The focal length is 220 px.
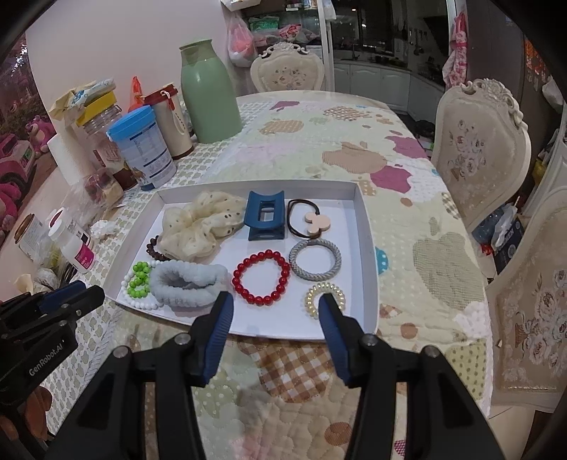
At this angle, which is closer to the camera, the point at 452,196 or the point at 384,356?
the point at 384,356

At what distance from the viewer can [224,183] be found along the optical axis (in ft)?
1.047

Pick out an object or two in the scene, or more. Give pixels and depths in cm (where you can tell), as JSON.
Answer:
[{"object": "cream scrunchie", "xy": [202, 230], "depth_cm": 26.2}, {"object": "white tray", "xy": [365, 226], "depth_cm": 24.1}, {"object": "grey fluffy scrunchie", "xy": [188, 283], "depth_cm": 21.2}, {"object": "red bead bracelet", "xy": [261, 282]}, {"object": "spiral tie", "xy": [309, 301]}, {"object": "grey ring tie", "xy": [315, 260]}]

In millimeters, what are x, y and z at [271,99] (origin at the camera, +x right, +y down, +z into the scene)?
(-7, -538, 693)

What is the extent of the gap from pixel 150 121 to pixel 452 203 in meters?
0.578

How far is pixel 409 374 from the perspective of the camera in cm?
6.1

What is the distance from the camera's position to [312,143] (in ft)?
1.406

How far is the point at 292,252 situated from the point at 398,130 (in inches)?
18.56

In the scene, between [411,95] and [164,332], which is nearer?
[164,332]

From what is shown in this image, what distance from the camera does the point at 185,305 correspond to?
0.663 feet

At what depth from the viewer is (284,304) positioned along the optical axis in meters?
0.221

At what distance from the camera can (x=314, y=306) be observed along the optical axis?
0.210m

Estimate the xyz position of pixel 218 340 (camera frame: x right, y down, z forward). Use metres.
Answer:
(-0.025, 0.045, 0.090)

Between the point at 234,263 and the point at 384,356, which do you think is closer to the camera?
the point at 384,356

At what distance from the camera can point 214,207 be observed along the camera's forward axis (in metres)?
0.287

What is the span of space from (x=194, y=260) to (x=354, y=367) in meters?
0.244

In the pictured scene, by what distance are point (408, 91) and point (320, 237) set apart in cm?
335.7

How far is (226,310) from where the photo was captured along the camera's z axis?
0.355 ft
